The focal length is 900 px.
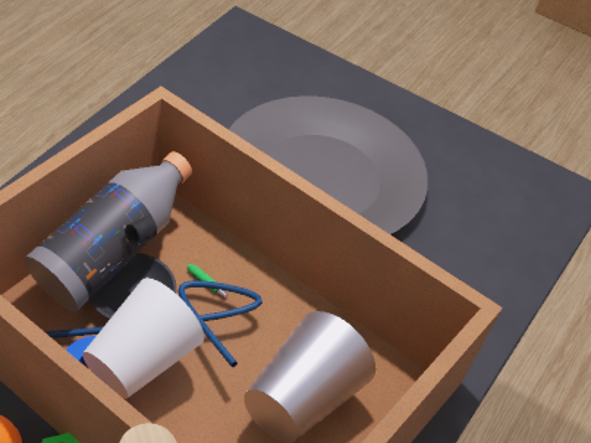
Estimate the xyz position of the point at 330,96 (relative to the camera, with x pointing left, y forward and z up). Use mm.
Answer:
(-42, 1128, 154)

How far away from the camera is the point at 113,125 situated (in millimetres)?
864

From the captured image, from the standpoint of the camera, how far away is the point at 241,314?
0.879m

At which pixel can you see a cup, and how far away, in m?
[310,376], 0.754 m

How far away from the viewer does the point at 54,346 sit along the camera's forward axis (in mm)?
686

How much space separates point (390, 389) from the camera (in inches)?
33.33

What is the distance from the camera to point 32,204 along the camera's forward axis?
0.815 m

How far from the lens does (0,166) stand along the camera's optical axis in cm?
194.8

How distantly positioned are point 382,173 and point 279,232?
7.62 inches

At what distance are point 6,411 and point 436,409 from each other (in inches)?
15.32

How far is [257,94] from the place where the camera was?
1.111 m

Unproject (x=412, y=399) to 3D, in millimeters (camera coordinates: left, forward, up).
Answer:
(-91, 704, -139)

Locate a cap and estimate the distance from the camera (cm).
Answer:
(141, 231), 80.9 cm

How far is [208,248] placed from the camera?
3.052 feet
